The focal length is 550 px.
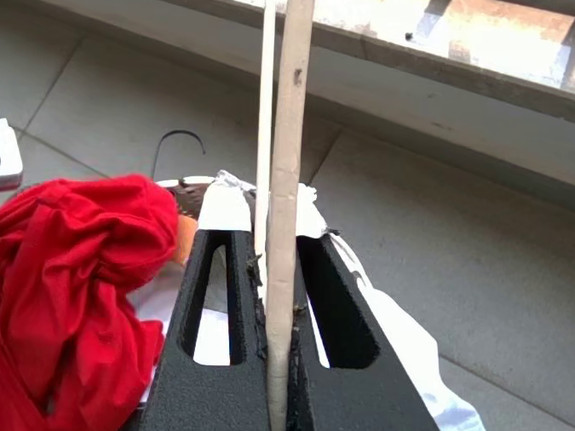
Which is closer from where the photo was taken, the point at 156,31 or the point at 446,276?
the point at 446,276

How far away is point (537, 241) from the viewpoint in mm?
732

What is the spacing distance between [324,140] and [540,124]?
0.34 m

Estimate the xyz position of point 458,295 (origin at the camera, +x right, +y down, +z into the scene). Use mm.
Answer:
(214, 103, 742)

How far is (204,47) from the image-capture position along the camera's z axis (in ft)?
2.75

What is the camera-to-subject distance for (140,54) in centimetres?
101.0

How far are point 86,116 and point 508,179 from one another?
0.72 metres

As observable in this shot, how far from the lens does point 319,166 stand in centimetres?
84.8

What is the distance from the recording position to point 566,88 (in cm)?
50.1

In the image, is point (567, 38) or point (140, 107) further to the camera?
point (140, 107)

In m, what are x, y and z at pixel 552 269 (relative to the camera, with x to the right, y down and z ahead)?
(0.316, 0.065, 0.718)

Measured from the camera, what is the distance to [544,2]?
1.725 ft

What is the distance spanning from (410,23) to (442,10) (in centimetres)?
3.1

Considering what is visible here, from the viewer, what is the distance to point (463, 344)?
0.72 meters

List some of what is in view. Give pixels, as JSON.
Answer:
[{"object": "hanger", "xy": [293, 80]}]

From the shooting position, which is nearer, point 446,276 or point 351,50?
point 351,50

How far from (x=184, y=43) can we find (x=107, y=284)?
0.55 meters

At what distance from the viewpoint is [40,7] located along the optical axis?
3.633 ft
